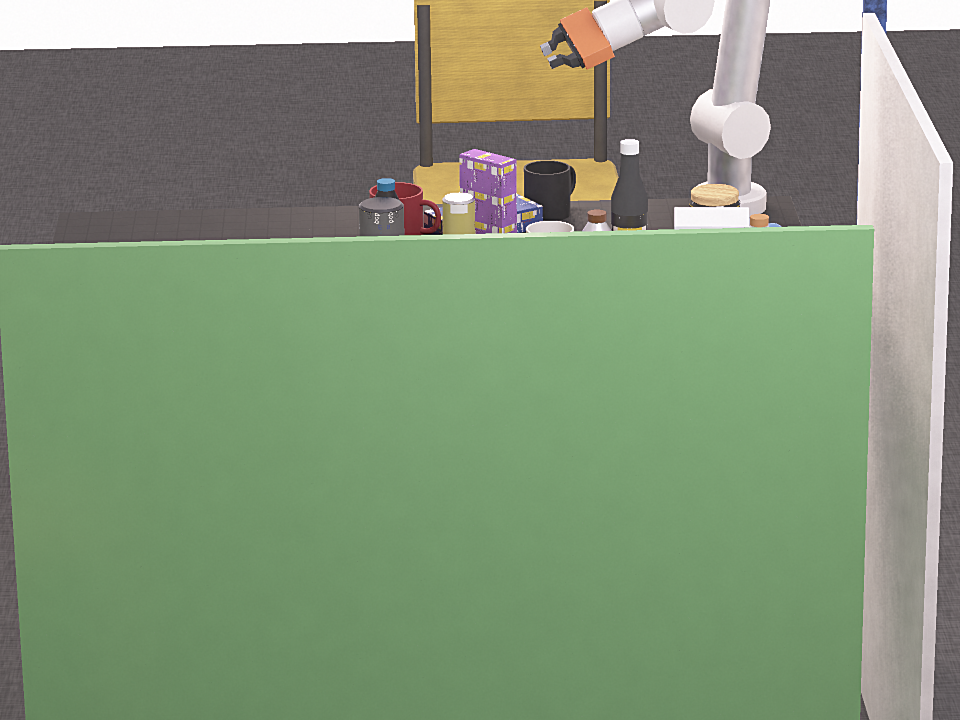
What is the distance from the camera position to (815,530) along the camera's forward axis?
541.1cm

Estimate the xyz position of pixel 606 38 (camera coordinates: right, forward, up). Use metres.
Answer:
(0.208, 5.826, 0.528)

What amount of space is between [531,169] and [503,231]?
28.7cm

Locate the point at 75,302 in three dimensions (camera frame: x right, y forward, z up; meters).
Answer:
(-0.598, 5.237, 0.085)

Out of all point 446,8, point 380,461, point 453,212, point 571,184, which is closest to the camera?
point 380,461

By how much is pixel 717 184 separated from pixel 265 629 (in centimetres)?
112.8

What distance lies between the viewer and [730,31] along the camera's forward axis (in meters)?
5.993

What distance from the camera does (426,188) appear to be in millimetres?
7563

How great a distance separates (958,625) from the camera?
657.5cm

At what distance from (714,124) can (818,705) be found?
1073mm

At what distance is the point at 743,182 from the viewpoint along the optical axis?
239.18 inches

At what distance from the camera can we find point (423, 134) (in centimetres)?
767.6

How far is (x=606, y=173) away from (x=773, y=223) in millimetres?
1741

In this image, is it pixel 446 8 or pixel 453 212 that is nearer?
pixel 453 212

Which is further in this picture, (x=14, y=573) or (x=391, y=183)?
(x=14, y=573)

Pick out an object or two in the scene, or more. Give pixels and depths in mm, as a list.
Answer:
- mug (550, 187): 6052 mm

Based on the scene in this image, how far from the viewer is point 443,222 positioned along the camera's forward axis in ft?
18.983

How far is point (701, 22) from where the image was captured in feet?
19.155
